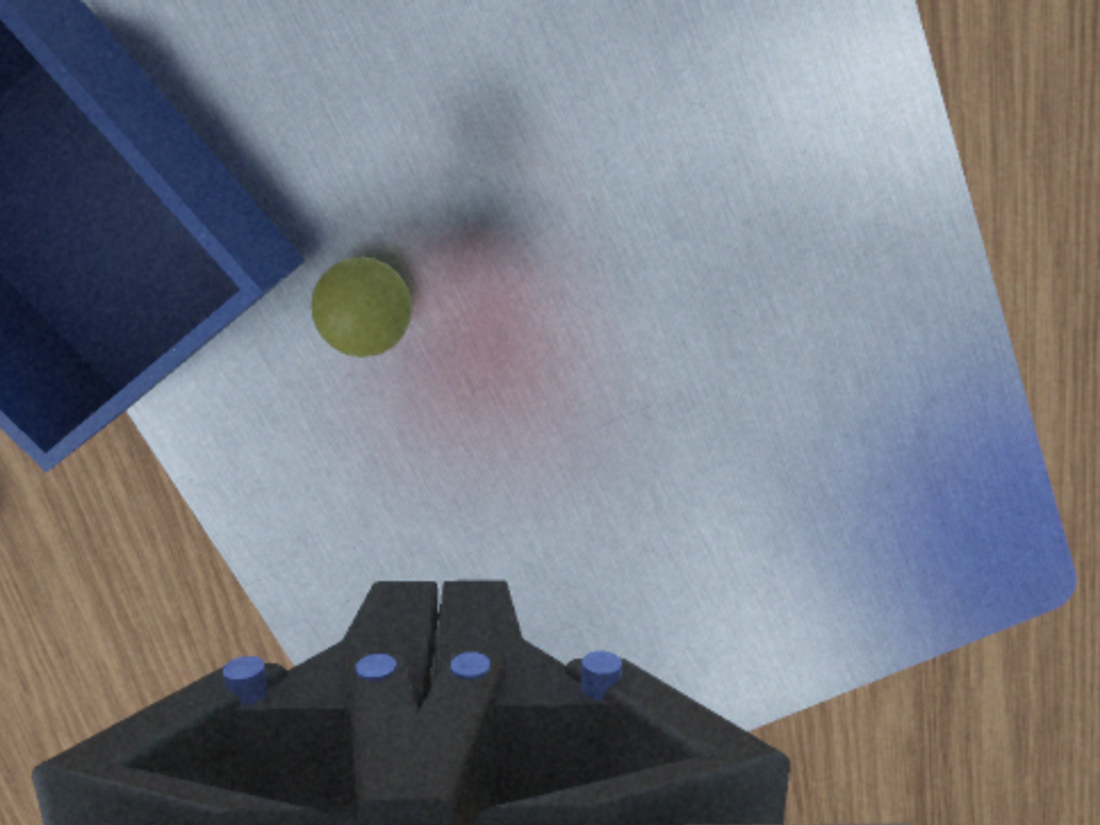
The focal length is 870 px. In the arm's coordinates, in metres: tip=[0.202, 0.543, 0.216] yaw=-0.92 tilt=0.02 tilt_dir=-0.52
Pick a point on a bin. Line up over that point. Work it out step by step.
Bin: pixel (76, 224)
Going straight down, the gripper lands at: (473, 308)
Offset right in the picture ≈ -0.159 m
Offset up in the picture ≈ 0.037 m
Picture right, in the arm's axes = (cos(yaw), sin(yaw)) = (cos(-0.92), sin(-0.92)) = (0.606, -0.796)
Picture up, in the arm's axes = (-sin(yaw), cos(yaw)) = (0.796, 0.606)
Move = offset right × picture right + offset up × picture up = -0.159 × (0.606, -0.796) + 0.037 × (0.796, 0.606) = (-0.067, 0.149) m
Target = tip + move = (0.202, 0.543) + (-0.067, 0.149) = (0.135, 0.692) m
Distance to move = √((-0.067)² + 0.149²) = 0.163 m
Lined up before the move (within 0.02 m)? 0.163 ≥ 0.02, so no
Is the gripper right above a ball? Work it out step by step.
Ball: pixel (360, 306)
Going straight down, the gripper lands at: (473, 308)
Offset right in the picture ≈ -0.041 m
Offset up in the picture ≈ 0.009 m
Picture right, in the arm's axes = (cos(yaw), sin(yaw)) = (cos(-0.92), sin(-0.92)) = (0.606, -0.796)
Picture up, in the arm's axes = (-sin(yaw), cos(yaw)) = (0.796, 0.606)
Move = offset right × picture right + offset up × picture up = -0.041 × (0.606, -0.796) + 0.009 × (0.796, 0.606) = (-0.018, 0.038) m
Target = tip + move = (0.202, 0.543) + (-0.018, 0.038) = (0.184, 0.581) m
Distance to move = √((-0.018)² + 0.038²) = 0.042 m
Lined up (within 0.02 m)? 0.042 ≥ 0.02, so no
